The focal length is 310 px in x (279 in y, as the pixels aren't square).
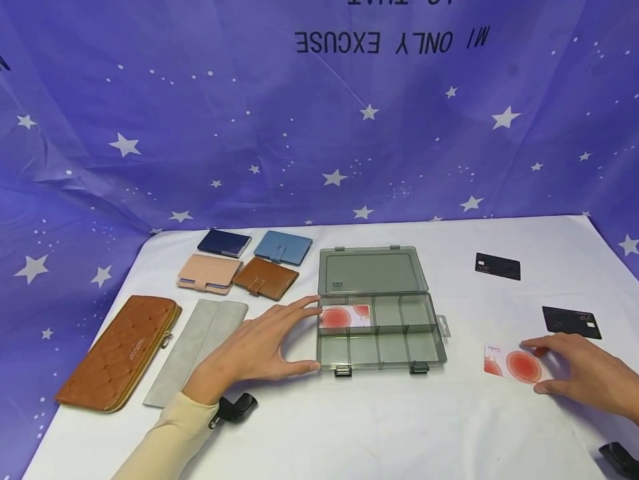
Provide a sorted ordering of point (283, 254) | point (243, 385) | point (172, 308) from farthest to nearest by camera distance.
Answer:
point (283, 254) → point (172, 308) → point (243, 385)

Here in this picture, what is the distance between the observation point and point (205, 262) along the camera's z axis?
2.091 ft

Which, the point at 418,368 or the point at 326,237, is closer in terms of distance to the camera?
the point at 418,368

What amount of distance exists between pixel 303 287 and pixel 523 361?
0.388m

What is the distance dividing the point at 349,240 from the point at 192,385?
1.310 ft

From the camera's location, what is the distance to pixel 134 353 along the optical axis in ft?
1.680

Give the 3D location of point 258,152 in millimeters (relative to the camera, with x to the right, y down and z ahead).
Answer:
(-107, -172, 566)

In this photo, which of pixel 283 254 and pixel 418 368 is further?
pixel 283 254

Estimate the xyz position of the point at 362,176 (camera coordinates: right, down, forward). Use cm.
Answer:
(8.2, -13.3, 58.8)

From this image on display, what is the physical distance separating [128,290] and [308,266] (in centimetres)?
34.3

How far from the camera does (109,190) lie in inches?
22.78

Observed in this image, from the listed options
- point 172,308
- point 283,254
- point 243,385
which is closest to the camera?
point 243,385

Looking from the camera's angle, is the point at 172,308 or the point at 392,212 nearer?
the point at 172,308

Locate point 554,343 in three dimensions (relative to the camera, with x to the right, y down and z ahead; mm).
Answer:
(341, 167, 429)

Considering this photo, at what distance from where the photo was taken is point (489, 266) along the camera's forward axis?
0.605 meters

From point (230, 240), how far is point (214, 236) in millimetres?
39

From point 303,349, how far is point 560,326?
0.442 m

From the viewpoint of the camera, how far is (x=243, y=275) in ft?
2.005

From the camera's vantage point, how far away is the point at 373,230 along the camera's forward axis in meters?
0.696

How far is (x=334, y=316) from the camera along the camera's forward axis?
1.789 feet

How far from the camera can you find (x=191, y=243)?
68.7 cm

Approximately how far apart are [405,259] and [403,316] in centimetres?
13.7

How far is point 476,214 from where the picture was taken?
0.691m
